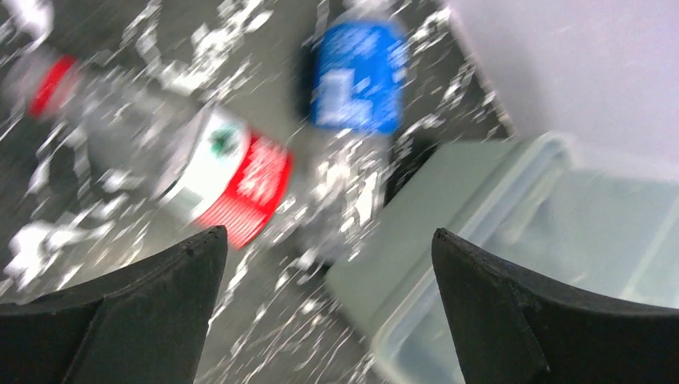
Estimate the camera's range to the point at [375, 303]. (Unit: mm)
approximately 237 mm
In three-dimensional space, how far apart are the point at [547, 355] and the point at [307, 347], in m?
approximately 0.290 m
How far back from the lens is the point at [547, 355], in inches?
approximately 2.8 in
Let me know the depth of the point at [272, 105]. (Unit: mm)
approximately 260 mm
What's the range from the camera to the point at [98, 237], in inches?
approximately 8.9 in
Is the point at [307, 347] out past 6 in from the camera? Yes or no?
yes
